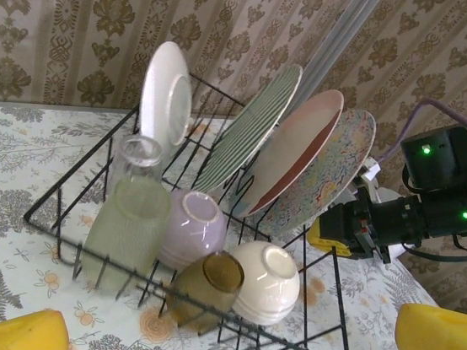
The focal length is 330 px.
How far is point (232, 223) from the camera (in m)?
0.562
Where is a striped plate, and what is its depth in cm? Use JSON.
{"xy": [249, 130], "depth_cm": 44.3}
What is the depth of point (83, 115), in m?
0.564
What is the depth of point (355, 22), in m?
0.799
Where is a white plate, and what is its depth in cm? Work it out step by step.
Location: (166, 93)
Opposite edges: (165, 42), (165, 156)
Span in the image = 156 - 42 = 114 px
Physical span: about 16.4 cm
Depth = focal length * physical span / span in the image = 330 * 16.4 / 114 = 47.5 cm
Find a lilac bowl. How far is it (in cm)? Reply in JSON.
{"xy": [196, 231], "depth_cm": 39.2}
